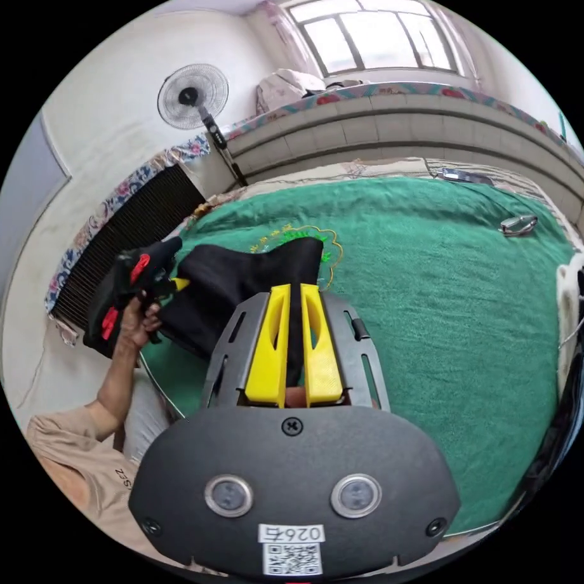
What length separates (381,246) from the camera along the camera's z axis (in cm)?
31.9

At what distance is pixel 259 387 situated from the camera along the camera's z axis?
62 millimetres

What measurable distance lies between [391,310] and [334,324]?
0.208 meters

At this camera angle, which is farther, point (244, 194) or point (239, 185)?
point (239, 185)

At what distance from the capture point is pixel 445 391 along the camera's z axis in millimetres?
155

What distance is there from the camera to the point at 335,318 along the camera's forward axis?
8.9cm

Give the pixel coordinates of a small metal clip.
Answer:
(519, 224)

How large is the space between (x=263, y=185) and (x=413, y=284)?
84.5 centimetres

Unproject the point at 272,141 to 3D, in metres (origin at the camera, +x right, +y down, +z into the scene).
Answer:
(-0.171, -1.196, 1.130)

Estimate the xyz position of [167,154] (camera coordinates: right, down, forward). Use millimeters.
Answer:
(-911, -980, 872)

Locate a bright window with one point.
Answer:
(372,33)

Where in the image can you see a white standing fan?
(193, 96)

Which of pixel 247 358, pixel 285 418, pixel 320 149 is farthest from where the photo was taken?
pixel 320 149

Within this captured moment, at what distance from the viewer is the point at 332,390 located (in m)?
0.060

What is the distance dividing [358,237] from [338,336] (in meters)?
0.331

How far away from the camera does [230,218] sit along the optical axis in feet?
2.280

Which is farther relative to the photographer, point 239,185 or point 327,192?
point 239,185

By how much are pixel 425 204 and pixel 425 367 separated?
36.9 centimetres

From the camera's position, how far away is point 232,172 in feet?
4.887

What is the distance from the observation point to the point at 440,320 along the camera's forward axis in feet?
0.673
